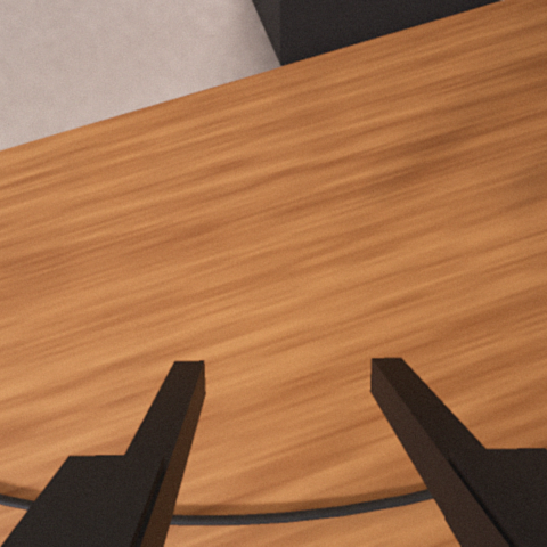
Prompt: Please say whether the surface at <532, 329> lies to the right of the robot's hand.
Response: Yes.

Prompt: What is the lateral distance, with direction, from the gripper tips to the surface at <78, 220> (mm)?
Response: 127 mm left.

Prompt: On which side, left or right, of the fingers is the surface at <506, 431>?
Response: Right.

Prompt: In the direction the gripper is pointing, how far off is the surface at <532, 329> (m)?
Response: 0.068 m.

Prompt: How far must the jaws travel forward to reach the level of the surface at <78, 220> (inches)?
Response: 4.7 in.

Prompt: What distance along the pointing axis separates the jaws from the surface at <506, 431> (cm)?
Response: 4.4 cm.

